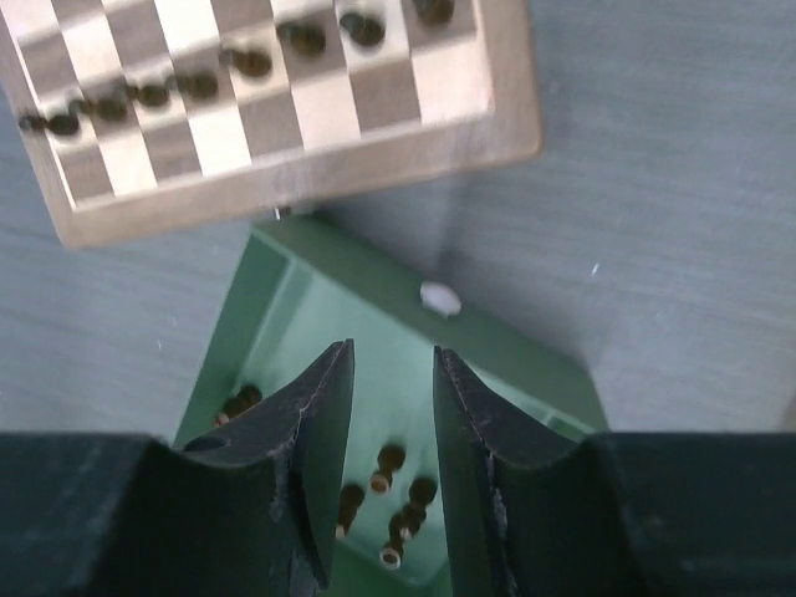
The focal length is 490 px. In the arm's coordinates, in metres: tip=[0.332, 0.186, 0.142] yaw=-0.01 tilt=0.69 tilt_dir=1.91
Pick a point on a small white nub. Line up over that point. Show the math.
Small white nub: at (438, 297)
Spot straight below the gripper: (444, 293)
Error right in the image ≈ -0.003 m
Error up in the image ≈ -0.002 m
Image right, in the arm's axes = (cos(yaw), sin(yaw)) = (cos(-0.01), sin(-0.01)) = (1.000, -0.010)
Image up, in the arm's axes = (-sin(yaw), cos(yaw)) = (0.010, 1.000)
Move = error right × image right + error up × image up = -0.003 × (1.000, -0.010) + (-0.002) × (0.010, 1.000) = (-0.003, -0.002) m
New position = tip + move = (0.332, 0.186) + (-0.003, -0.002) = (0.329, 0.184) m
Length of the move = √((-0.003)² + (-0.002)²) = 0.004 m
Already lined up (within 0.02 m)? 0.004 < 0.02, so yes
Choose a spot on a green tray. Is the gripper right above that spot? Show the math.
Green tray: at (311, 289)
Spot straight below the gripper: (444, 293)
Error right in the image ≈ -0.086 m
Error up in the image ≈ -0.010 m
Image right, in the arm's axes = (cos(yaw), sin(yaw)) = (cos(-0.01), sin(-0.01)) = (1.000, -0.010)
Image up, in the arm's axes = (-sin(yaw), cos(yaw)) = (0.010, 1.000)
Move = error right × image right + error up × image up = -0.086 × (1.000, -0.010) + (-0.010) × (0.010, 1.000) = (-0.086, -0.009) m
New position = tip + move = (0.332, 0.186) + (-0.086, -0.009) = (0.246, 0.177) m
Length of the move = √((-0.086)² + (-0.009)²) = 0.086 m
Lined up (within 0.02 m)? 0.086 ≥ 0.02, so no
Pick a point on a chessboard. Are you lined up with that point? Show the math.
Chessboard: at (167, 115)
Spot straight below the gripper: (444, 293)
Error right in the image ≈ -0.152 m
Error up in the image ≈ 0.085 m
Image right, in the arm's axes = (cos(yaw), sin(yaw)) = (cos(-0.01), sin(-0.01)) = (1.000, -0.010)
Image up, in the arm's axes = (-sin(yaw), cos(yaw)) = (0.010, 1.000)
Move = error right × image right + error up × image up = -0.152 × (1.000, -0.010) + 0.085 × (0.010, 1.000) = (-0.151, 0.087) m
New position = tip + move = (0.332, 0.186) + (-0.151, 0.087) = (0.181, 0.273) m
Length of the move = √((-0.151)² + 0.087²) = 0.174 m
Lined up (within 0.02 m)? 0.174 ≥ 0.02, so no
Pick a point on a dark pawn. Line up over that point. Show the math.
Dark pawn: at (305, 37)
Spot straight below the gripper: (444, 293)
Error right in the image ≈ -0.068 m
Error up in the image ≈ 0.116 m
Image right, in the arm's axes = (cos(yaw), sin(yaw)) = (cos(-0.01), sin(-0.01)) = (1.000, -0.010)
Image up, in the arm's axes = (-sin(yaw), cos(yaw)) = (0.010, 1.000)
Move = error right × image right + error up × image up = -0.068 × (1.000, -0.010) + 0.116 × (0.010, 1.000) = (-0.067, 0.117) m
New position = tip + move = (0.332, 0.186) + (-0.067, 0.117) = (0.265, 0.303) m
Length of the move = √((-0.067)² + 0.117²) = 0.135 m
Already lined up (within 0.02 m)? 0.135 ≥ 0.02, so no
